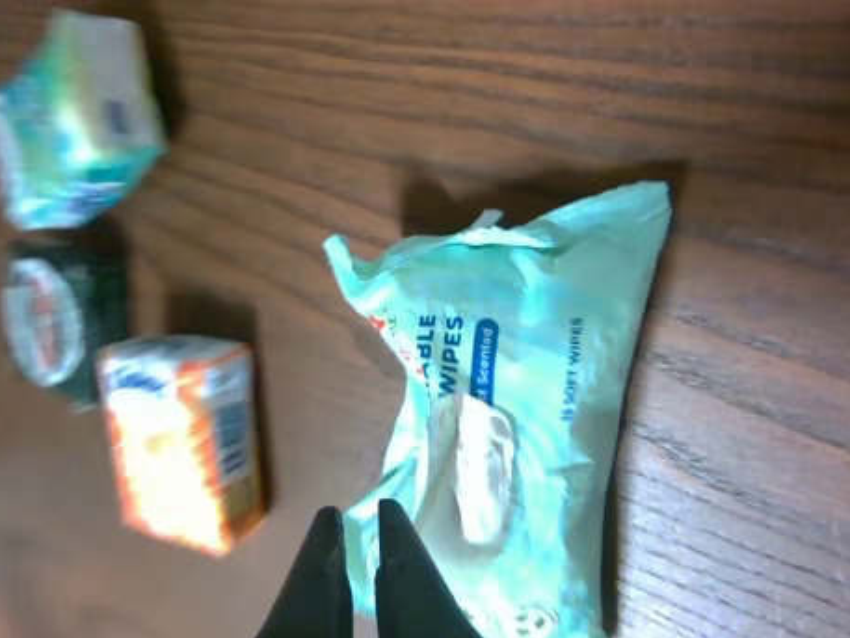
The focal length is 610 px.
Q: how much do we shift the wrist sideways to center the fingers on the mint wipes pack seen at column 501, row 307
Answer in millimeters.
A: Probably 32 mm to the right.
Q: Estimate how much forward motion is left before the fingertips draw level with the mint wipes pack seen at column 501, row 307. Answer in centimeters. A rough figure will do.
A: Something like 4 cm.
